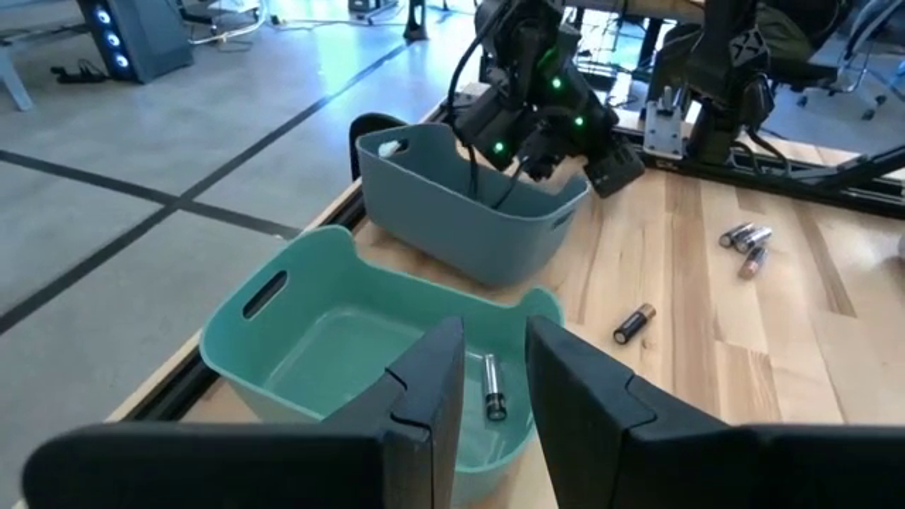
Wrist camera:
How far is the battery at pixel (637, 320) from the end of the gripper fingers?
[A] 16.9cm [B] 9.1cm [C] 4.9cm [D] 31.3cm

[D] 31.3cm

how far is the teal bin at pixel (306, 334) in front of gripper along the direction its pointing
[A] 22.4cm [B] 37.7cm

[A] 22.4cm

Tell me the sideways offset of the teal bin at pixel (306, 334) relative to the end effector.
[A] 13.0cm to the left [B] 13.0cm to the right

[A] 13.0cm to the left

